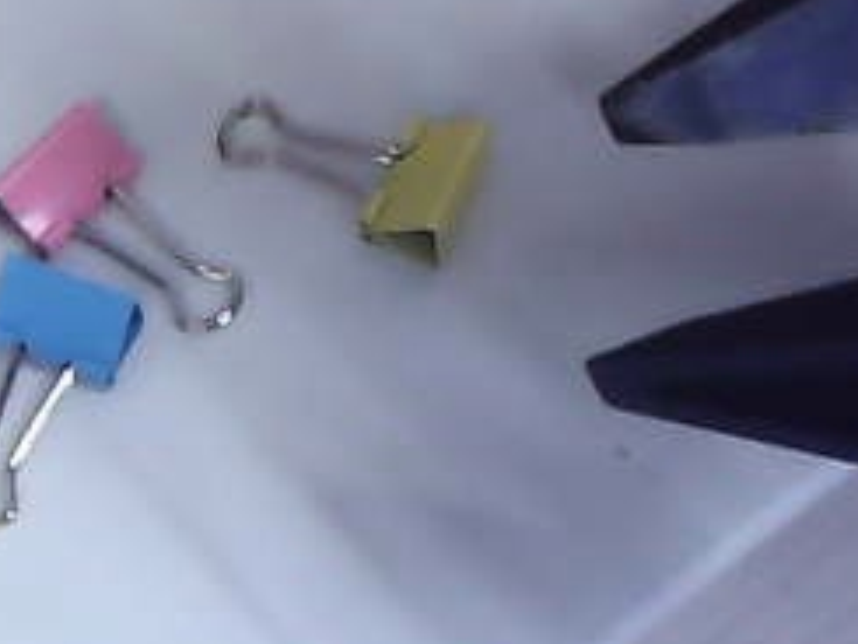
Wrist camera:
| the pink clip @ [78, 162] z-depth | 292 mm |
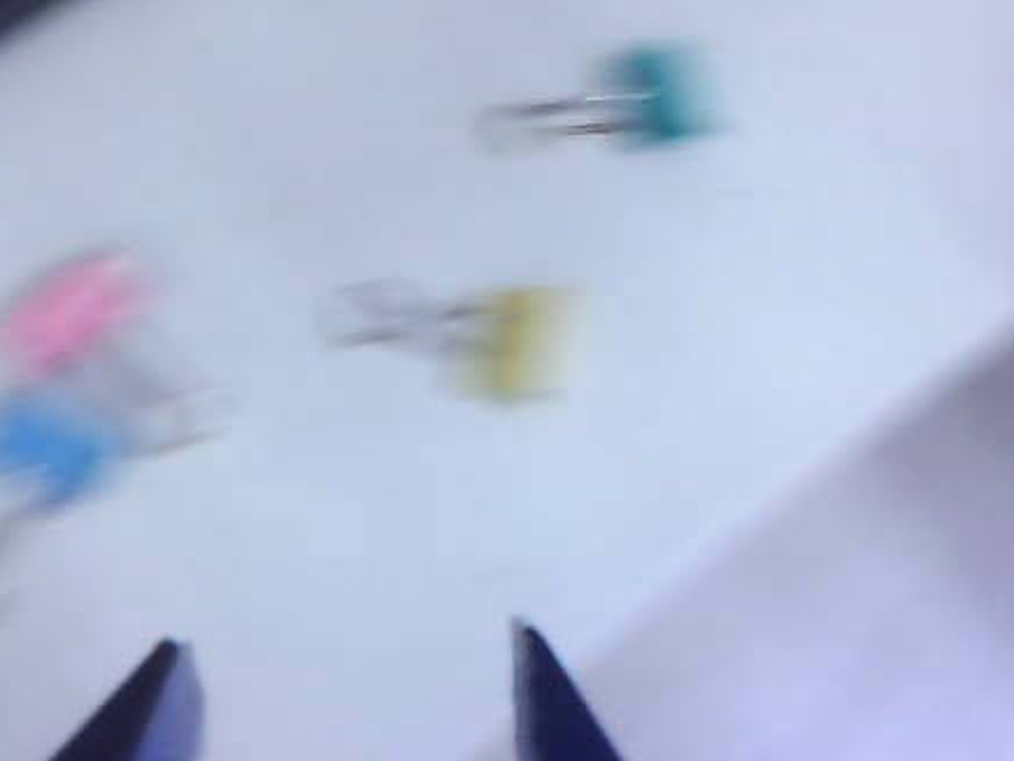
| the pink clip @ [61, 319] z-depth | 233 mm |
